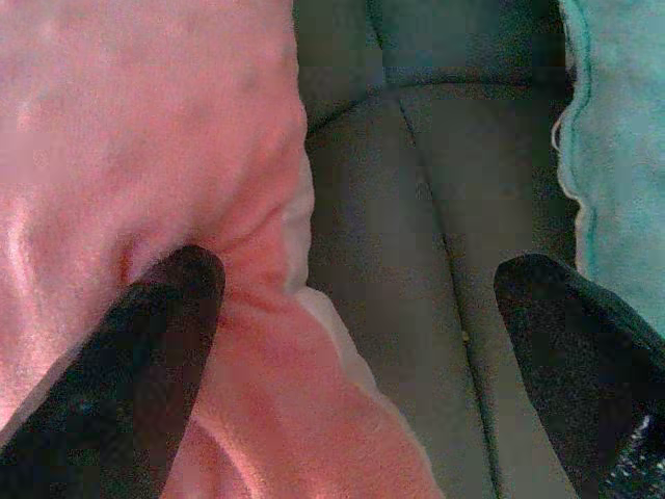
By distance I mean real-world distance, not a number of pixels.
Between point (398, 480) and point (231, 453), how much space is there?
0.039m

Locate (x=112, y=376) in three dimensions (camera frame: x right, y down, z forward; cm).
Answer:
(-3.1, 1.9, 5.9)

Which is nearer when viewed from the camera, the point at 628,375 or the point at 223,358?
the point at 628,375

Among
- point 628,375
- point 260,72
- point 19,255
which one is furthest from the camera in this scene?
point 260,72

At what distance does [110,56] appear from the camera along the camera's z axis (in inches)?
3.95

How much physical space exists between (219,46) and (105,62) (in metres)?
0.028

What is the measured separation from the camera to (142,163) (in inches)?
3.67

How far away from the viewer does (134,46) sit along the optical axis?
0.336 ft

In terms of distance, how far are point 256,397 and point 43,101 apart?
0.084m

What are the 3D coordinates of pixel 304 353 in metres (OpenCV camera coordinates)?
(-0.007, 0.028, 0.108)

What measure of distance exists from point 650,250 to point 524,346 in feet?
0.329

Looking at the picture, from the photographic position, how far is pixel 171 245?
95 mm

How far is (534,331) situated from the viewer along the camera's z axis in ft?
0.282

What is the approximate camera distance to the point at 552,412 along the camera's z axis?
0.262ft

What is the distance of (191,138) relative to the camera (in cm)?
10.0

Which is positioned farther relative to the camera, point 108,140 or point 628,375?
point 108,140

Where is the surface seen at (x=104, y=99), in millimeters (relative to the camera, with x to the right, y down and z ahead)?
(-53, -34, 96)

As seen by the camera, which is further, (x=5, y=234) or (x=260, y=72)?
(x=260, y=72)

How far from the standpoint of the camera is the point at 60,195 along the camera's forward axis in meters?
0.087

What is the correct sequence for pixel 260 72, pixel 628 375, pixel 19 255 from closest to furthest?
1. pixel 628 375
2. pixel 19 255
3. pixel 260 72

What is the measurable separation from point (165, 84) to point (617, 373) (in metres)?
0.108

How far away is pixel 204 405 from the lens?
0.092 m

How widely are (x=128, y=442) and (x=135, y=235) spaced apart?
4.5 cm
